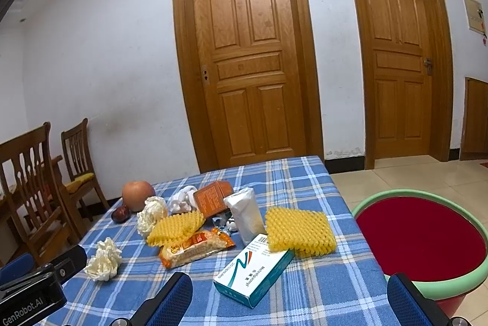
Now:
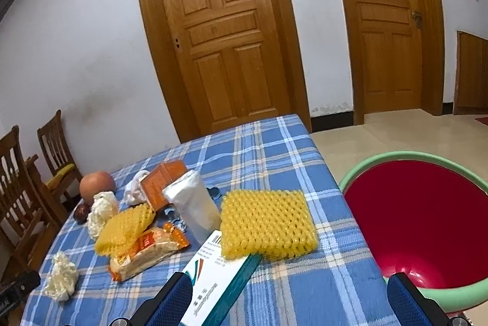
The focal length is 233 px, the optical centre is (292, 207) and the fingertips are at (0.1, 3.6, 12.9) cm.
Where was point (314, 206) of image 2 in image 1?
[333, 224]
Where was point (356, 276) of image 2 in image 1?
[363, 269]
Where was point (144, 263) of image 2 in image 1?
[194, 255]
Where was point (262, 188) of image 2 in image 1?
[294, 209]
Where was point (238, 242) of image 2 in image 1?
[282, 238]
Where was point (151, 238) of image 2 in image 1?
[203, 236]
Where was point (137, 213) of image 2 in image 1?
[192, 215]
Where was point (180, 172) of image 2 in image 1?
[228, 190]
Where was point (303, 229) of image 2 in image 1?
[326, 235]
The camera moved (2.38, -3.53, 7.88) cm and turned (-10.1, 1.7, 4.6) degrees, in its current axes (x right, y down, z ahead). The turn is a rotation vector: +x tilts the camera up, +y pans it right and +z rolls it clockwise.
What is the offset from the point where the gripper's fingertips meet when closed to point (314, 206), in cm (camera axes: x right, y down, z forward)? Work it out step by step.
Match in image 1: (333, 224)
Lens distortion: small
Corrected for the turn = (333, 224) rotated by (10.1, -1.7, -4.6) degrees = (326, 180)
Parallax in y = 180 − 206 = -26 px
Pixels from centre = 180 − 207 = -27 px
Depth = (focal length × move down − pixels from centre × move ahead) ÷ parallax = (233 × (-3.53) − (-27) × 7.88) ÷ (-26) = (-822.49 − (-212.76)) ÷ (-26) = -609.73 ÷ (-26) = 23.5 cm
Right of the camera = (x − centre x) × depth ÷ focal length = (314 − 292) × 23.5 ÷ 233 = 2.2 cm
Down from the camera = (y − centre y) × depth ÷ focal length = (206 − 207) × 23.5 ÷ 233 = -0.1 cm
Offset = (right, down, depth) − fingertips = (2.2, -0.1, 23.5) − (0.1, 3.6, 12.9) = (2.1, -3.7, 10.6) cm
Would the fingertips close on that exact spot? no
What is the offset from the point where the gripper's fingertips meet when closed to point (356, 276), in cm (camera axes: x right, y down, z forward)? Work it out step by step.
Match in image 1: (363, 269)
Lens distortion: small
Corrected for the turn = (363, 269) rotated by (10.1, -1.7, -4.6) degrees = (357, 221)
Parallax in y = 221 − 276 = -55 px
Pixels from centre = 221 − 207 = 14 px
Depth = (focal length × move down − pixels from centre × move ahead) ÷ parallax = (233 × (-3.53) − 14 × 7.88) ÷ (-55) = (-822.49 − 110.32) ÷ (-55) = -932.81 ÷ (-55) = 17.0 cm
Right of the camera ≈ 5.0 cm
Down from the camera ≈ 5.3 cm
Offset = (right, down, depth) − fingertips = (5.0, 5.3, 17.0) − (0.1, 3.6, 12.9) = (4.9, 1.7, 4.1) cm
Would the fingertips close on that exact spot? no
